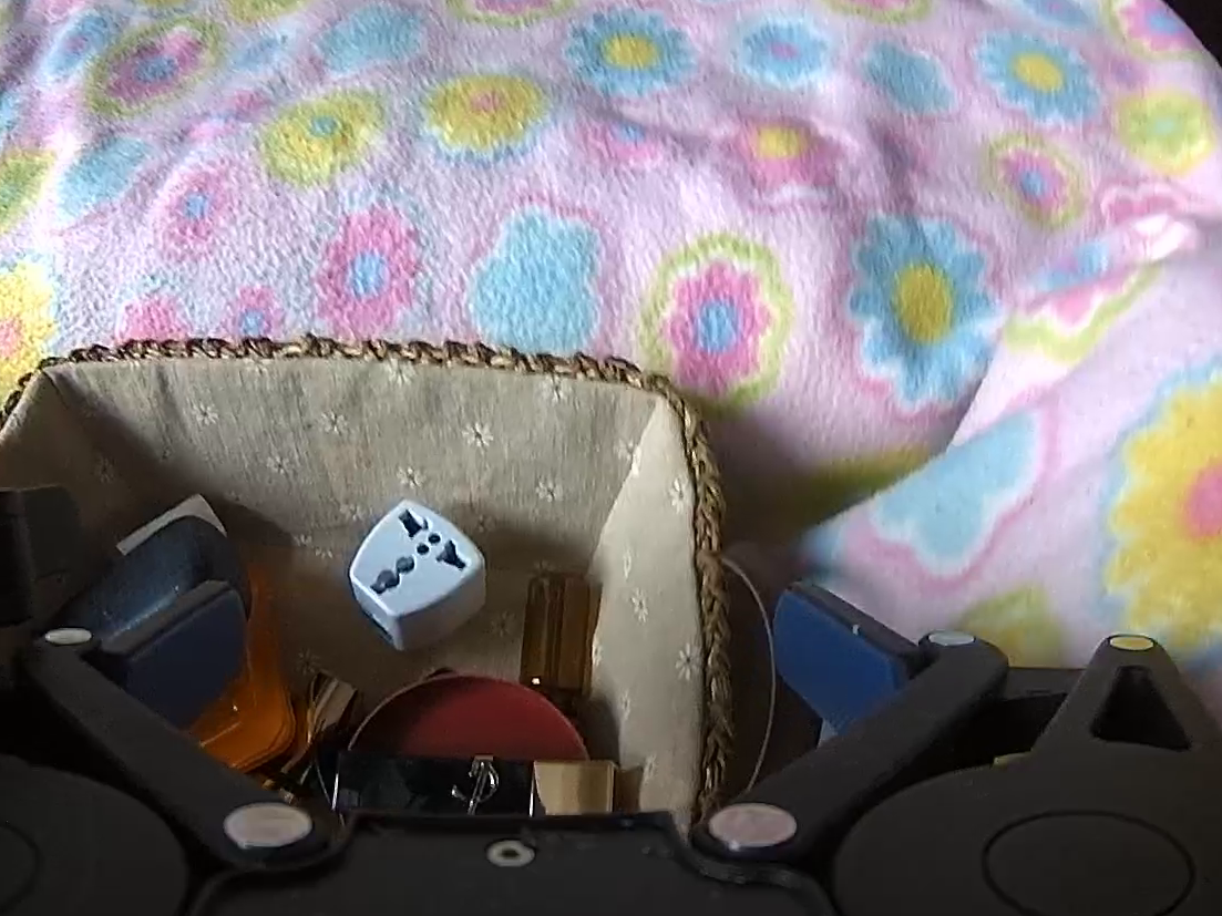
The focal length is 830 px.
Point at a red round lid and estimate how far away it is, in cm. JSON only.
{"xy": [471, 717], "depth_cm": 22.9}
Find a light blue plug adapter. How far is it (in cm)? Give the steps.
Pixel: (414, 569)
Edge pixels: (375, 524), (458, 627)
Span in the image = √((458 − 375)² + (627 − 524)²) = 132 px
Real span ≈ 4.2 cm
Distance from the camera = focal length × real span / span in the image = 830 × 4.2 / 132 = 26.4 cm
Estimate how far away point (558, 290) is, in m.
0.265
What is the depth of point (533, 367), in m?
0.234
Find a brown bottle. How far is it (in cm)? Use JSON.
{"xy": [557, 630], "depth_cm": 26.5}
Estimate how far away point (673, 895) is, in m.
0.049
